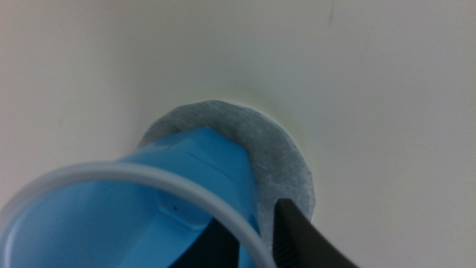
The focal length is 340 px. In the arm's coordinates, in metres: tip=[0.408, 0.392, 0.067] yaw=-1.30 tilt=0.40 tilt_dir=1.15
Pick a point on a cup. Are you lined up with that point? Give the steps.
Cup: pixel (171, 194)
Spot straight below the gripper: (256, 223)
Offset right in the image ≈ -0.050 m
Offset up in the image ≈ -0.002 m
Image right, in the arm's axes = (cos(yaw), sin(yaw)) = (cos(-1.30), sin(-1.30)) = (0.267, -0.964)
Image up, in the arm's axes = (-sin(yaw), cos(yaw)) = (0.964, 0.267)
Move = offset right × image right + offset up × image up = -0.050 × (0.267, -0.964) + (-0.002) × (0.964, 0.267) = (-0.015, 0.048) m
New position = tip + move = (0.408, 0.392) + (-0.015, 0.048) = (0.393, 0.440) m
Length of the move = √((-0.015)² + 0.048²) = 0.050 m
Lined up (within 0.02 m)? 0.050 ≥ 0.02, so no
